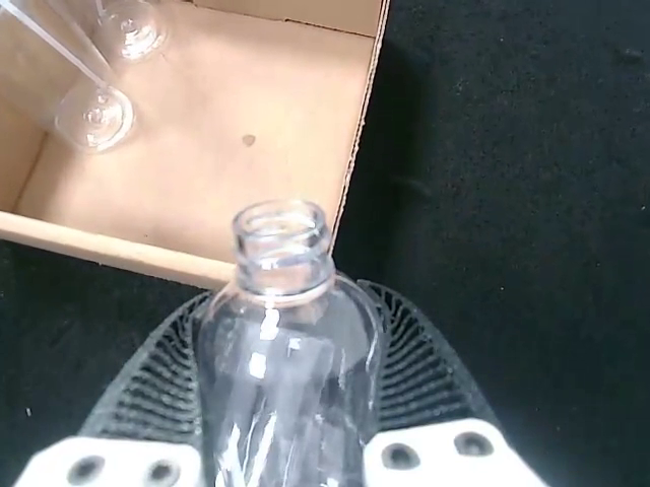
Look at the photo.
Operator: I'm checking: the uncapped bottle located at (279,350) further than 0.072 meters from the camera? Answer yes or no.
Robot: yes
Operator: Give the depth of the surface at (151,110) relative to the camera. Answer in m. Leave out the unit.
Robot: 0.230
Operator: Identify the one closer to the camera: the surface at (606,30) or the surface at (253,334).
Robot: surface at (253,334)
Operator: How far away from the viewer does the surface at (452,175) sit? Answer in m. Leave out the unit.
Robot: 0.219
